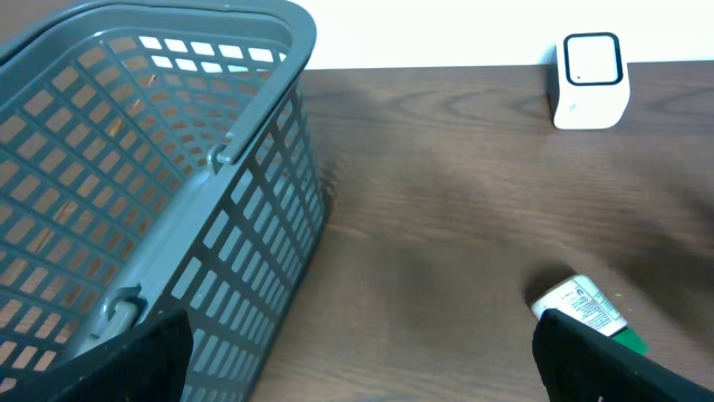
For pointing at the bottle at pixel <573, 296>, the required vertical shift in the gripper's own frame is down.
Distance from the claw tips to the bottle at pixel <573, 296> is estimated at 33.1 cm.
